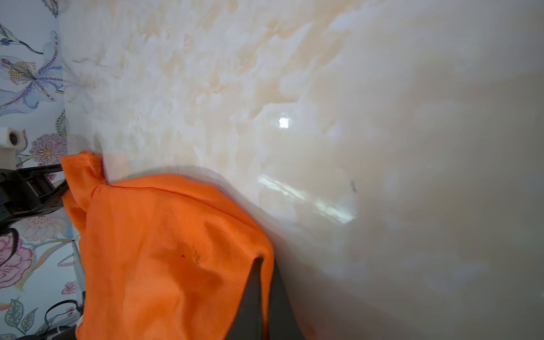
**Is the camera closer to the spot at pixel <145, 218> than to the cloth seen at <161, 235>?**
No

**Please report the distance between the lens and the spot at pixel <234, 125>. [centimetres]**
11.0 centimetres

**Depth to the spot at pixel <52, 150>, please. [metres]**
0.530 metres

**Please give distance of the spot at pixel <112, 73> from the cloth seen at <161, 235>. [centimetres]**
22.0 centimetres

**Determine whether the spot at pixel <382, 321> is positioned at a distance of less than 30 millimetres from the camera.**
No

